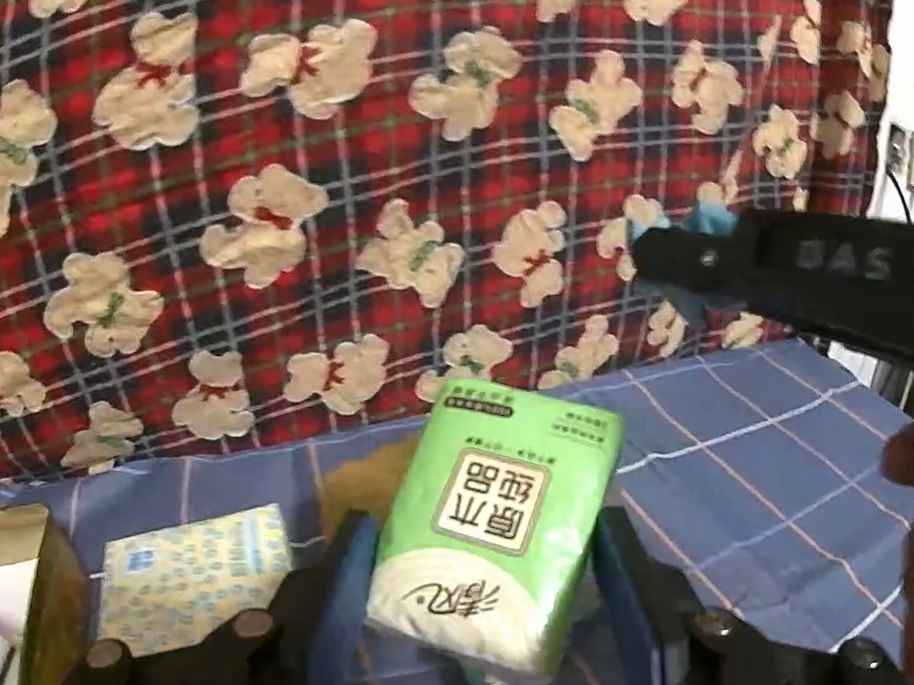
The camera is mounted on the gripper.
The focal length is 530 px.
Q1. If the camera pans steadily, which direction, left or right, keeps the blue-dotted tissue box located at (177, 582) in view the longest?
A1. left

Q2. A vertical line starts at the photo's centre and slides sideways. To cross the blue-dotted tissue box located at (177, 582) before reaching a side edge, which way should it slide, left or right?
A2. left

